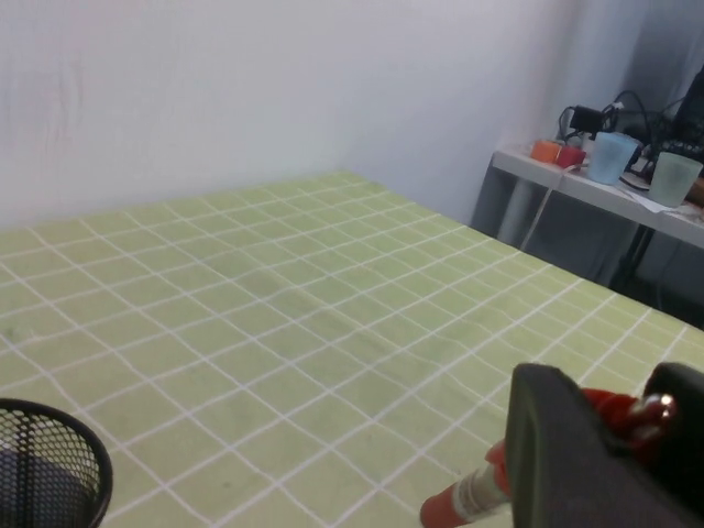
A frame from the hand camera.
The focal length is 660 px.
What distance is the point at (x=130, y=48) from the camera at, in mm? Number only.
602
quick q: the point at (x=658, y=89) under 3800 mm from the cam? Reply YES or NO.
YES
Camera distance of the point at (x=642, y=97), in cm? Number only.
178.6
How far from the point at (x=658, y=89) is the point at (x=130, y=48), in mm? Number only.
1677
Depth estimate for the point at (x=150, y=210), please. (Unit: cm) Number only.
66.7
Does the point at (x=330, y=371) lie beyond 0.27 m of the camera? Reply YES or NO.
YES
